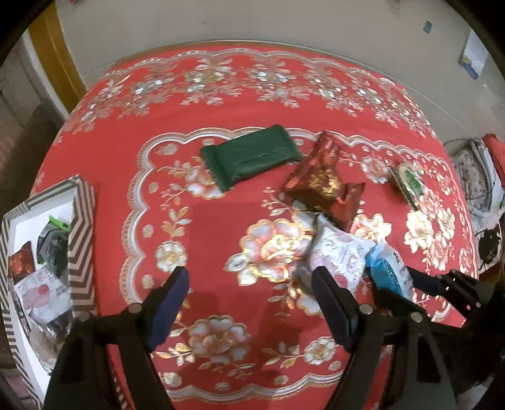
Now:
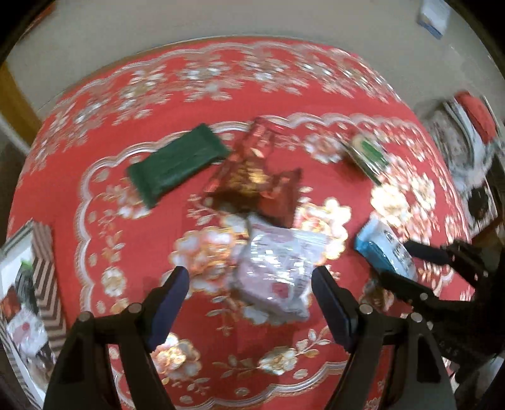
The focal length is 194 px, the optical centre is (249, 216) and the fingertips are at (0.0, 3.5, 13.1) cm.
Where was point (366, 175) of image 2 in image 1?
[406, 199]
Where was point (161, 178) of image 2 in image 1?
[239, 165]
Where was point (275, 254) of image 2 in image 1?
[339, 251]
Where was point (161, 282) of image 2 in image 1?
[227, 264]
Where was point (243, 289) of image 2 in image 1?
[308, 279]
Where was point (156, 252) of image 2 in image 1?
[226, 234]
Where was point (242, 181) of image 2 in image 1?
[322, 184]
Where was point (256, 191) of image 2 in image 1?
[332, 195]
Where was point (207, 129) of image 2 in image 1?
[284, 131]
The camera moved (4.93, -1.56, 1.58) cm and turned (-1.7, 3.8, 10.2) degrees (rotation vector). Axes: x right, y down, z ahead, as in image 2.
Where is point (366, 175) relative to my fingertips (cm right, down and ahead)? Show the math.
In image 1: (406, 199)
Lens distortion: too large to triangulate
Depth ≈ 18.9 cm
Right of the camera ≈ 13.4 cm
Down from the camera ≈ -4.8 cm
Offset = (right, down, depth) − fingertips = (13.4, -4.8, 18.9) − (0.0, 3.5, 13.1) = (13.4, -8.3, 5.8) cm
Between the fingers? no
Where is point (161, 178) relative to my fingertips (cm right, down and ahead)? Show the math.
In image 1: (239, 165)
Lens distortion: too large to triangulate
Depth ≈ 15.9 cm
Right of the camera ≈ -7.9 cm
Down from the camera ≈ -3.4 cm
Offset = (right, down, depth) − fingertips = (-7.9, -3.4, 15.9) − (0.0, 3.5, 13.1) = (-7.9, -6.9, 2.8) cm
Between the fingers? no
